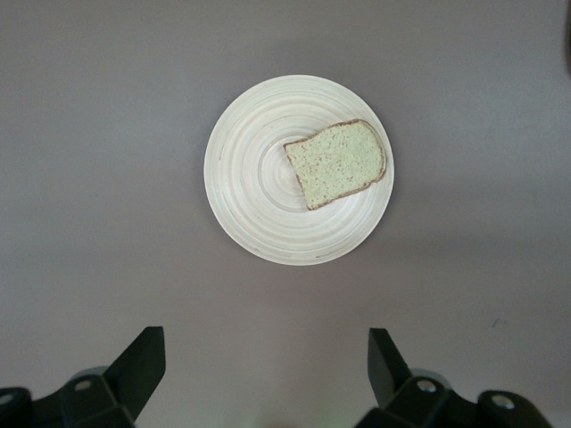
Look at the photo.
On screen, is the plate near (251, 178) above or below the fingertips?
Above.

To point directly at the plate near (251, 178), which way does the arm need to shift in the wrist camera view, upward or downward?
Up.

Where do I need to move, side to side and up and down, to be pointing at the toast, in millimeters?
88 mm to the right, 115 mm up.

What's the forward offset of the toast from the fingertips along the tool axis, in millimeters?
390 mm.

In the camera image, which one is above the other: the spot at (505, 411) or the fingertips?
The fingertips.

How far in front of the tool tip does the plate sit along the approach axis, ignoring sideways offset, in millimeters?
427 mm.

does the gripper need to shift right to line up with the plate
No.

